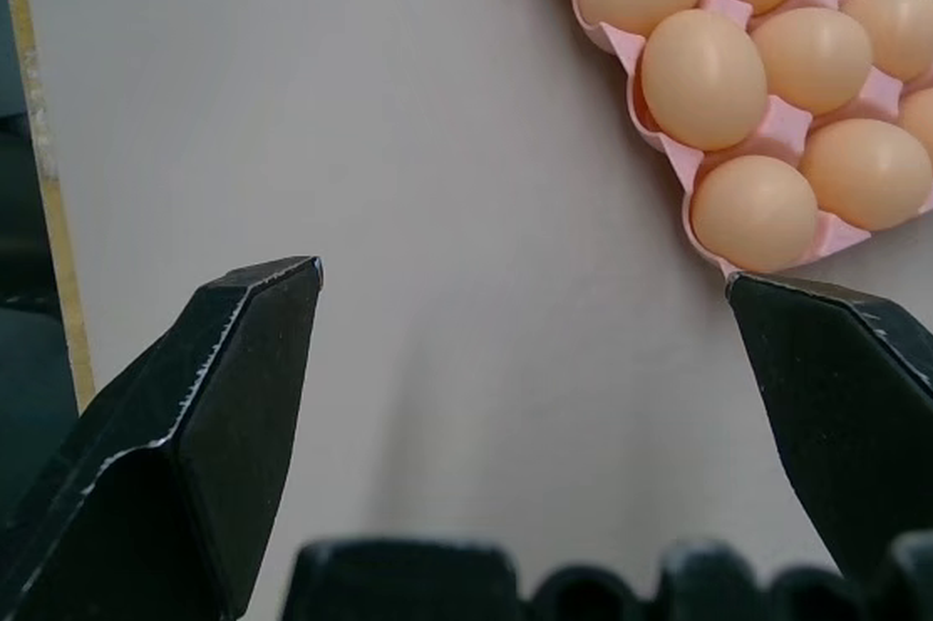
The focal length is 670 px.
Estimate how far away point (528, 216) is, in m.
0.237
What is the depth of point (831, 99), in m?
0.231
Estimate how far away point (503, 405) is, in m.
0.210
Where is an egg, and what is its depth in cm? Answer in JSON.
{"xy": [702, 72], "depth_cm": 21.4}
